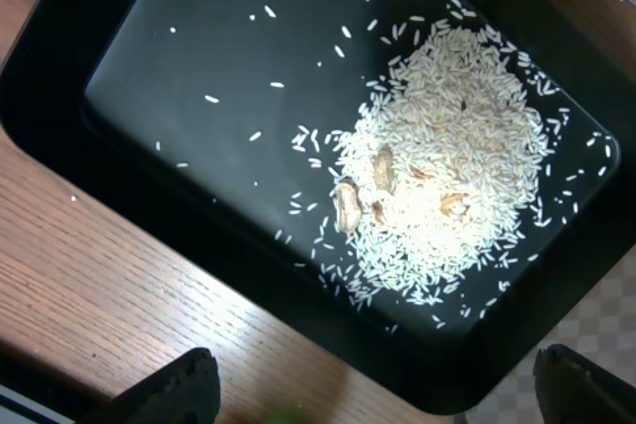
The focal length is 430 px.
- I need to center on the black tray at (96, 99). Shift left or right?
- Left
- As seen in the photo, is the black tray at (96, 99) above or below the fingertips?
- Above
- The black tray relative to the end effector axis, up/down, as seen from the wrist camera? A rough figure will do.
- 3 centimeters up
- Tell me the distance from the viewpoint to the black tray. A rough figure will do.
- 22 centimeters
